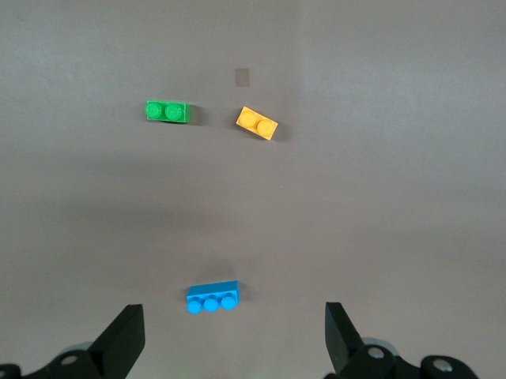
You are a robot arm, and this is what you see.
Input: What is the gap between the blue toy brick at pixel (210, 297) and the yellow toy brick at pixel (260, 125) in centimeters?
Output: 28cm
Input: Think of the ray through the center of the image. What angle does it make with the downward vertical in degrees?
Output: 12°
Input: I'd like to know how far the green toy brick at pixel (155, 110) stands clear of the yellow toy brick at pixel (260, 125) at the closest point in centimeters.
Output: 8cm
